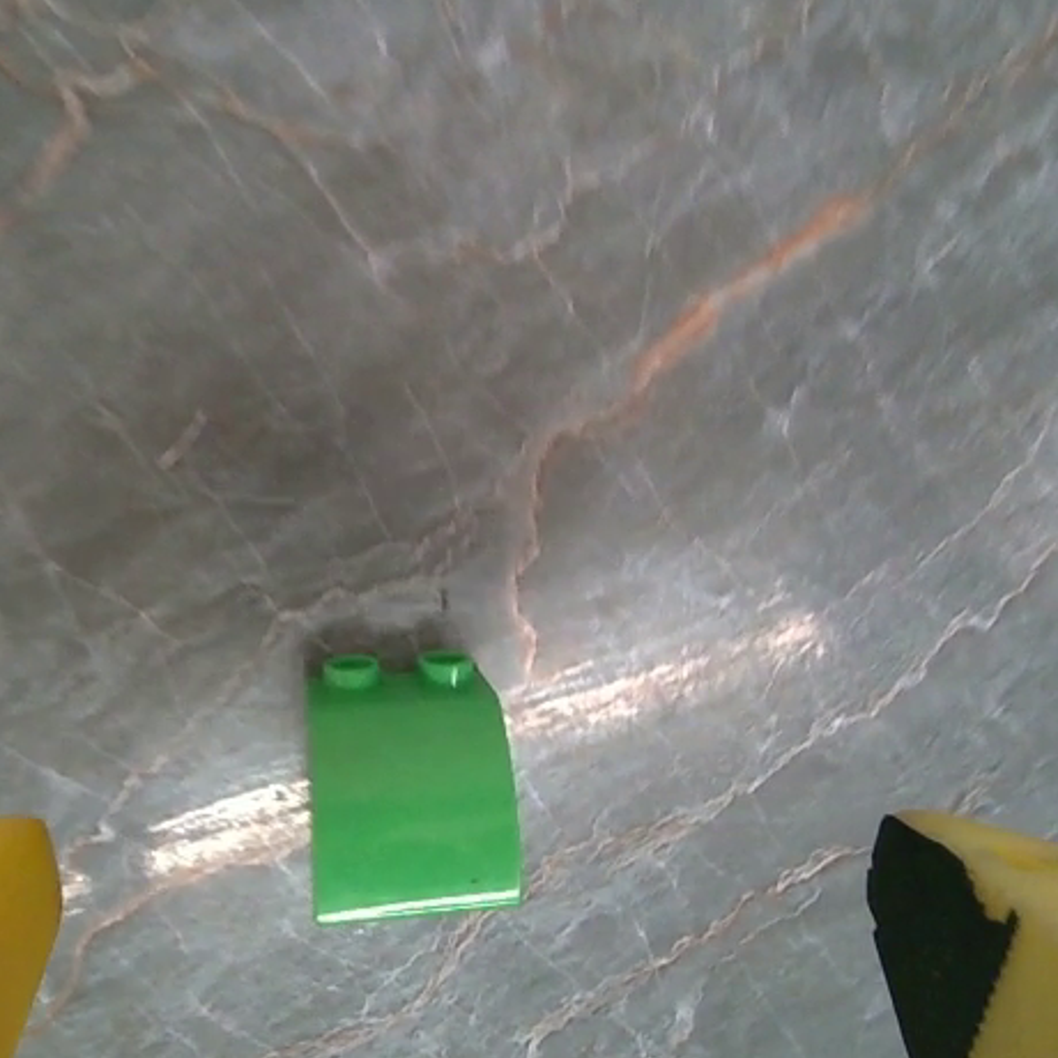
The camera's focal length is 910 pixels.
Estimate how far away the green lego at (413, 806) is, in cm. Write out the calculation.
Real span: about 3.8 cm
Edge pixels: (407, 671), (419, 915)
Span in the image = sqrt((419 - 407)^2 + (915 - 671)^2) = 244 px
Depth = focal length * real span / span in the image = 910 * 3.8 / 244 = 14.2 cm
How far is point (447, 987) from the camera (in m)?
0.173
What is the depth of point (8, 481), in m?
0.146
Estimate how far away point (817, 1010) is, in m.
0.188
